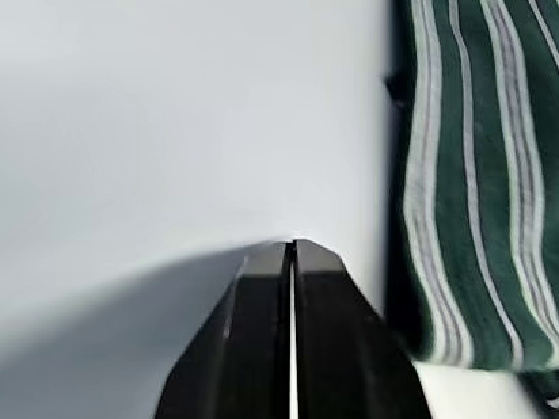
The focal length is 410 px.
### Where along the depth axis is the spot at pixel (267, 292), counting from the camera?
74 mm

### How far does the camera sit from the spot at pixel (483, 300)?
110 mm

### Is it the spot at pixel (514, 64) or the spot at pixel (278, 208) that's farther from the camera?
the spot at pixel (514, 64)

